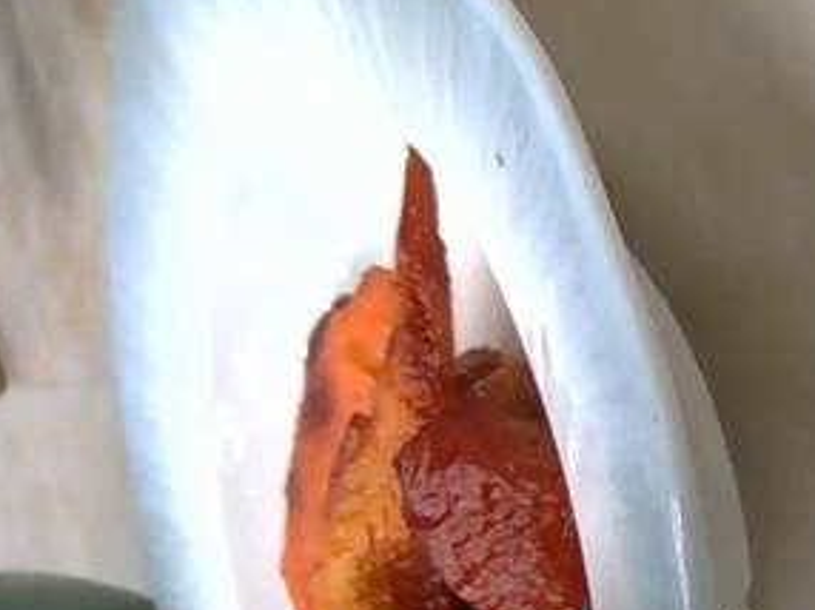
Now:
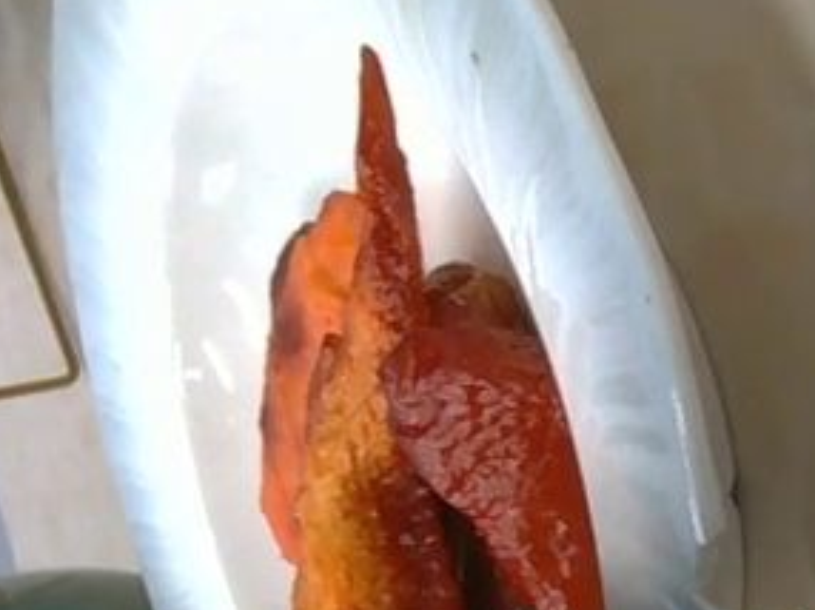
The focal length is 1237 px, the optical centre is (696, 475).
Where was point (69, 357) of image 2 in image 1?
out of view
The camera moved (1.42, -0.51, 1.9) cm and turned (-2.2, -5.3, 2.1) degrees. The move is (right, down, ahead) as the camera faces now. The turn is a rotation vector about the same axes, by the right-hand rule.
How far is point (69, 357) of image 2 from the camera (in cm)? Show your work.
In image 1: out of view, so can't triangulate
Depth by eye ~ 43.6 cm
